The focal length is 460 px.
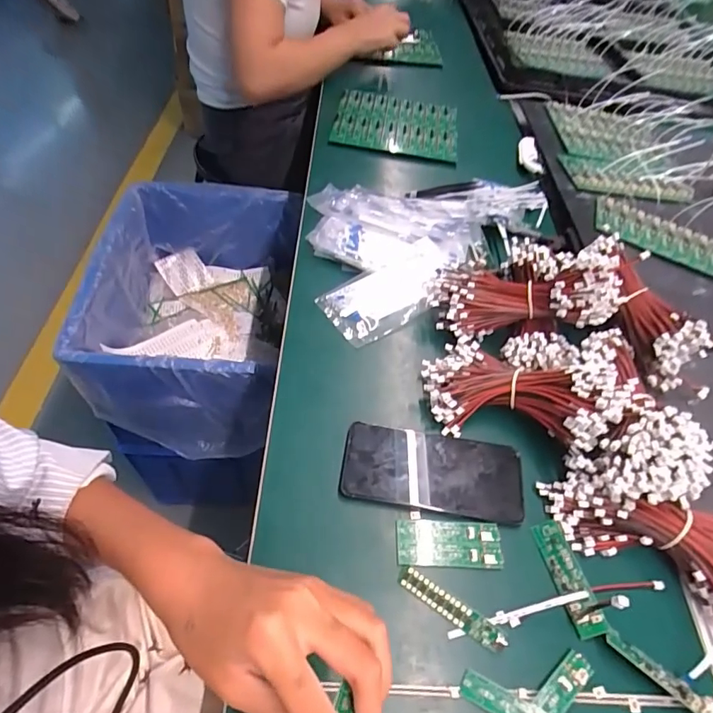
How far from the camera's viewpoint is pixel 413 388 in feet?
1.506

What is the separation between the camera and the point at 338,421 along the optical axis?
41.8 centimetres

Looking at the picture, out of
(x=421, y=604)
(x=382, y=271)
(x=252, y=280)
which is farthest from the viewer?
(x=252, y=280)

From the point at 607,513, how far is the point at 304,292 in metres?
0.353

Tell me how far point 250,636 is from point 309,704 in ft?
0.124

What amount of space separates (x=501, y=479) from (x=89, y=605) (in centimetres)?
39.1

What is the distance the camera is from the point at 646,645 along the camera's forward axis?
341 mm

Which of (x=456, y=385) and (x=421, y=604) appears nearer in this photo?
(x=421, y=604)

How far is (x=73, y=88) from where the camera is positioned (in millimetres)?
2001

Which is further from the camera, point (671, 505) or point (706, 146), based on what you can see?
point (706, 146)

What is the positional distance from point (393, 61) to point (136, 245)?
0.577m

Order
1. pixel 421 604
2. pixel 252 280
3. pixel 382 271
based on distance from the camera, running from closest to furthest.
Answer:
pixel 421 604, pixel 382 271, pixel 252 280

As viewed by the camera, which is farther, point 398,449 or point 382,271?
point 382,271

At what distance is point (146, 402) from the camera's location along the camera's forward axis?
2.145 feet

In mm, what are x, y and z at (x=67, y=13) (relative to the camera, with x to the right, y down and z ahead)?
(-1165, -1378, 1884)

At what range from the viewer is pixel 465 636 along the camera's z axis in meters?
0.332

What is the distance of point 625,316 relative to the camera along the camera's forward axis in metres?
0.464

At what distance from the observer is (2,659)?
312 millimetres

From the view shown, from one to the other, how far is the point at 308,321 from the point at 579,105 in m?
0.636

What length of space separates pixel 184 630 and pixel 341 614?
80 millimetres

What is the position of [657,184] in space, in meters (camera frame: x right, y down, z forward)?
(0.427, -0.244, 0.662)

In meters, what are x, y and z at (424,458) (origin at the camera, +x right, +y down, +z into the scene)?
(0.059, 0.091, 0.405)

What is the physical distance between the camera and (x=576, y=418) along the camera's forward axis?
383 millimetres
